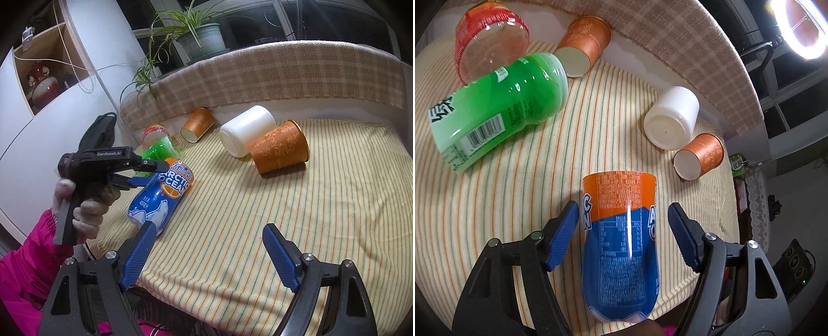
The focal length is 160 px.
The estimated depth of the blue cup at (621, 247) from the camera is 0.095 m.
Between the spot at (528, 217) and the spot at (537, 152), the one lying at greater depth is the spot at (537, 152).
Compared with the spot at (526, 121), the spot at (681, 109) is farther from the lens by 0.087 m.
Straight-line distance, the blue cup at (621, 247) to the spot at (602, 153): 0.113 m.
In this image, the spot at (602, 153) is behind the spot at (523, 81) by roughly 0.096 m.
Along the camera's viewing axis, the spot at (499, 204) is 0.104 m out.
